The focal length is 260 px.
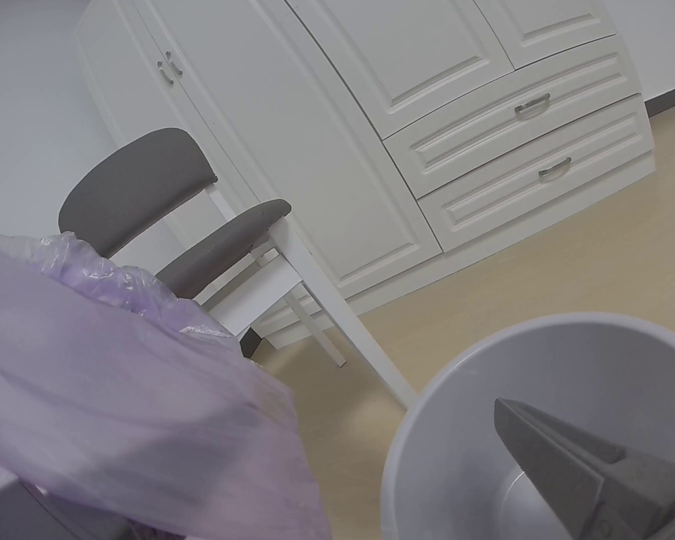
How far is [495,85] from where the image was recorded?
0.485m

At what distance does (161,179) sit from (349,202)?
48.2cm

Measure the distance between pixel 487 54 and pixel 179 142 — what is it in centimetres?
77.2

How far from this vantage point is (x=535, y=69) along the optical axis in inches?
17.04

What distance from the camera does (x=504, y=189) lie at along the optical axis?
599 mm

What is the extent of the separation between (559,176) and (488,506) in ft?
2.546

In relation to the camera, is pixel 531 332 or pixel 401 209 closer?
pixel 531 332

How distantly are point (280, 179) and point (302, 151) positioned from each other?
105 millimetres

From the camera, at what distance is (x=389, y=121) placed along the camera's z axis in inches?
23.55

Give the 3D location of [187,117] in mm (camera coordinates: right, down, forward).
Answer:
(-486, -476, 701)

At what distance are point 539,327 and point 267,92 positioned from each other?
0.791 m

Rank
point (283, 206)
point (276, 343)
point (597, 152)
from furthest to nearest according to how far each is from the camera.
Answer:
point (276, 343), point (597, 152), point (283, 206)

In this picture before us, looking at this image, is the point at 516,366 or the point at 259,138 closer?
the point at 516,366

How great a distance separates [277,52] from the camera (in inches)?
22.42

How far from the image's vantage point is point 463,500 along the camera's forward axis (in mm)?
181

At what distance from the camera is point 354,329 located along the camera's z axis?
1.048ft

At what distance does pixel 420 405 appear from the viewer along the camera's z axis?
183 millimetres

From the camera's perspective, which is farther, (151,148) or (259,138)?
(259,138)

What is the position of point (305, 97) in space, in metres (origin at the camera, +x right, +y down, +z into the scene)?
(-0.094, -0.455, 0.615)

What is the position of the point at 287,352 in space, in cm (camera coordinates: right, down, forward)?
(-20.3, 32.7, 101.2)

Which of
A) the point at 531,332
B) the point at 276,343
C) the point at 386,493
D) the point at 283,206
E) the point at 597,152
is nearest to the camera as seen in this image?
the point at 386,493

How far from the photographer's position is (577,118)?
0.449 metres

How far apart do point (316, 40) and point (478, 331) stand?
817 millimetres
